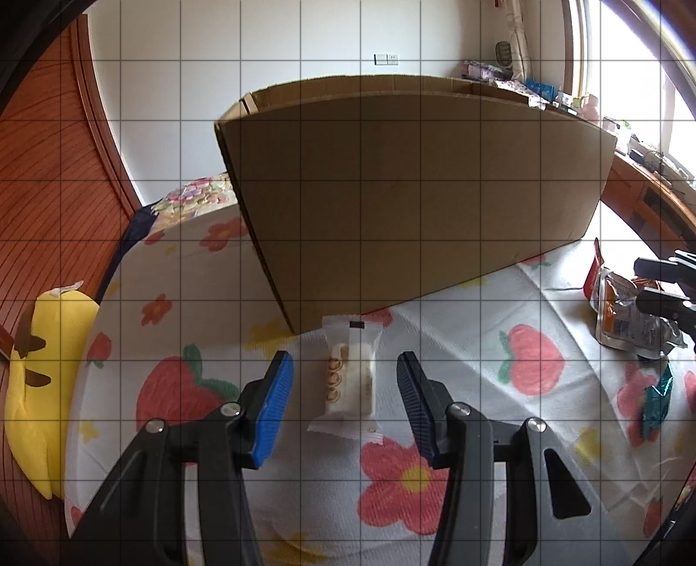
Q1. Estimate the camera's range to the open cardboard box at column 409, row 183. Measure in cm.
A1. roughly 10.2 centimeters

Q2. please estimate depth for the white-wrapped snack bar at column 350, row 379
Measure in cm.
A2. roughly 12.1 centimeters

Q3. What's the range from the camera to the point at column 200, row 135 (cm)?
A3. roughly 137.1 centimeters

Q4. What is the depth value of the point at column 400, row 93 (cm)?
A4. roughly 7.2 centimeters

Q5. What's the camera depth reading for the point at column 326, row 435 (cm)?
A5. roughly 11.5 centimeters

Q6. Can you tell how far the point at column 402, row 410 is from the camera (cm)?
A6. roughly 12.1 centimeters

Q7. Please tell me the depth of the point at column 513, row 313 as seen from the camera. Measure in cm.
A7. roughly 15.2 centimeters

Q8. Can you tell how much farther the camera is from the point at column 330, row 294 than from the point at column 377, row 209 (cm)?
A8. roughly 3.1 centimeters

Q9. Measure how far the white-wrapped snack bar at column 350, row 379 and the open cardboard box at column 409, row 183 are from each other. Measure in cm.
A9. roughly 9.1 centimeters

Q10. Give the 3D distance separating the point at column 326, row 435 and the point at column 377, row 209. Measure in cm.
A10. roughly 10.6 centimeters

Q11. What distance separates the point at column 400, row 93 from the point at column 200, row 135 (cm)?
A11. roughly 189.1 centimeters

